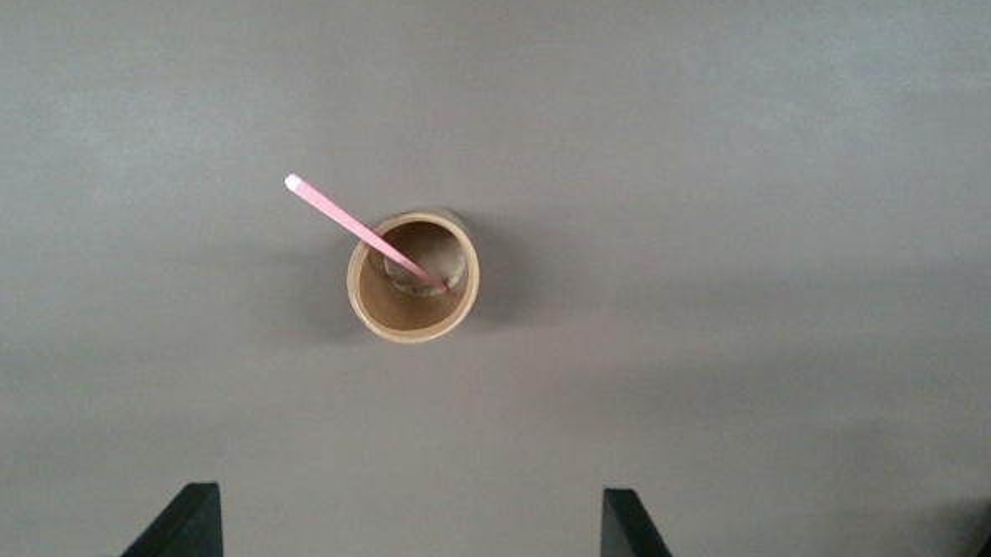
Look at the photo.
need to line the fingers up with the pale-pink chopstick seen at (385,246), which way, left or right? left
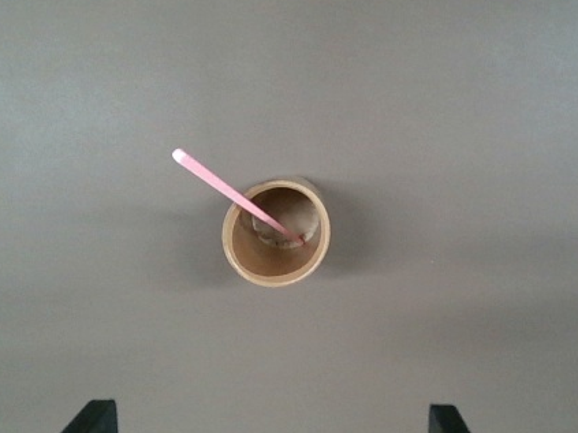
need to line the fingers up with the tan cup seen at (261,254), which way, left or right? left
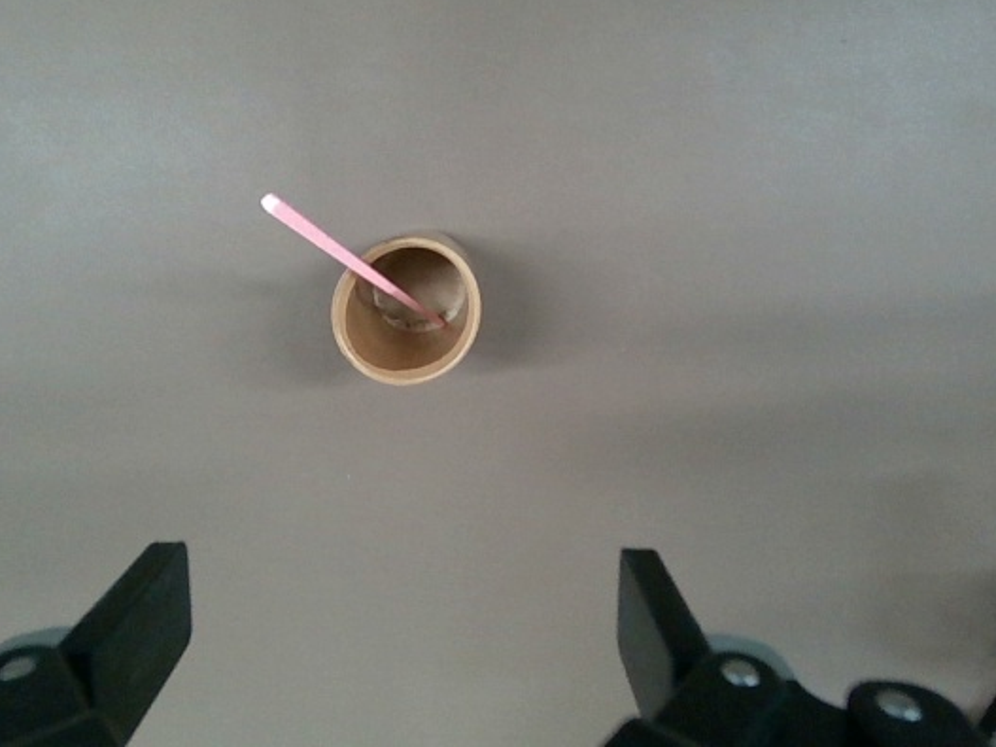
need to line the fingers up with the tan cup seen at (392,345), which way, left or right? left
